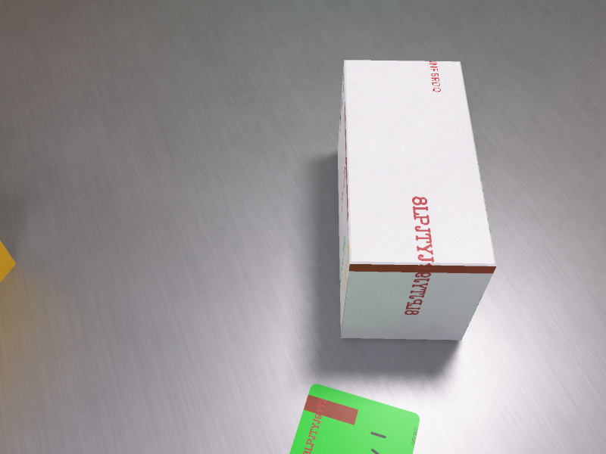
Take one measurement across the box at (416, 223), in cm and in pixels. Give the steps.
Real size ≈ 14.4 cm
Edge pixels: (414, 61), (419, 339)
Size in pixels = sqrt((419 - 414)^2 + (339 - 61)^2) = 278 px
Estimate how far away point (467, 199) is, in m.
0.292
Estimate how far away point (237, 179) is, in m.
0.392
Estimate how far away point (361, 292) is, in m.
0.293
